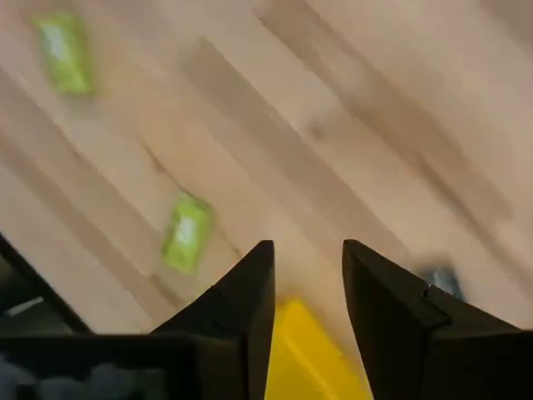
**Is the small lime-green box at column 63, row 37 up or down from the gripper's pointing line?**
To aim directly at the small lime-green box at column 63, row 37, the end effector must shift, in its own frame, up.

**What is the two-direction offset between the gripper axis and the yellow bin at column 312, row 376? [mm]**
To center the yellow bin at column 312, row 376 on the tool axis, the gripper moves 9 mm right and 135 mm down.

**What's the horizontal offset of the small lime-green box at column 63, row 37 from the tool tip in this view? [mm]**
Taken left-right from the claw, the small lime-green box at column 63, row 37 is located 166 mm left.

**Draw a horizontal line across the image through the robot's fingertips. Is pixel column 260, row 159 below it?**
Nope.

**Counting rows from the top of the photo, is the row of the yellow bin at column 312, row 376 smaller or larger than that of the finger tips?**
The row number is larger for the yellow bin at column 312, row 376.

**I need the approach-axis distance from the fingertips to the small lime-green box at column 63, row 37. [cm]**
Ignoring sideways offset, the small lime-green box at column 63, row 37 is ahead of the fingertips along the gripper's pointing direction by 18.1 cm.

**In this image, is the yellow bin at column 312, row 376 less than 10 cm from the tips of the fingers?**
Nope.

